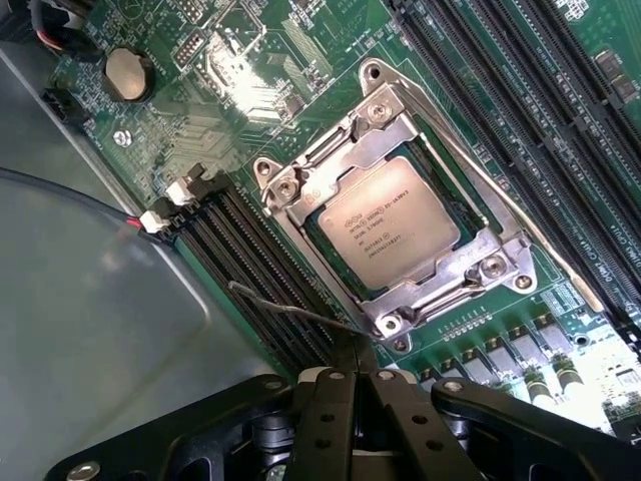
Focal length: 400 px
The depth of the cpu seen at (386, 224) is 15 centimeters.
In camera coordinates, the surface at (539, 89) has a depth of 12 centimeters.
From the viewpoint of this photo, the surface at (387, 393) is 10 centimeters away.
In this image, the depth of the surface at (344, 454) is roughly 7 centimeters.
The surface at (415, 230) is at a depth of 15 centimeters.
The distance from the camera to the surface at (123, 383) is 14 centimeters.
